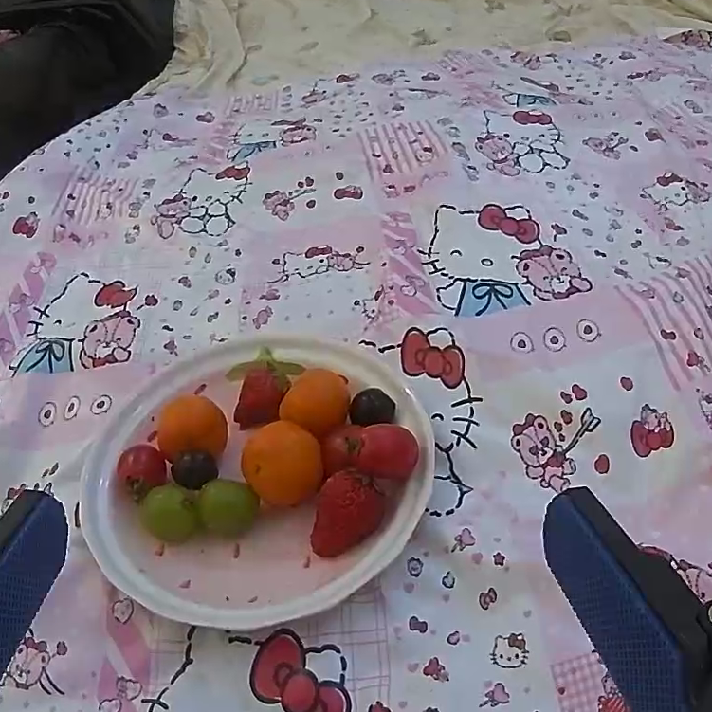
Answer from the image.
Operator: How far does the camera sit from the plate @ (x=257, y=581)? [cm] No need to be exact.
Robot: 28 centimetres
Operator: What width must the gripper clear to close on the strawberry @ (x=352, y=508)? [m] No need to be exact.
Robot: 0.03 metres
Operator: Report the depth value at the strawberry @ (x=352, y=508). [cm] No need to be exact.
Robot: 28 centimetres
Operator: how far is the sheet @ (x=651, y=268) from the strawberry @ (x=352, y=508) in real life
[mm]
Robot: 269 millimetres
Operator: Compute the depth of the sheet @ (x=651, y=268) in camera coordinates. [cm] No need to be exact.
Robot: 36 centimetres
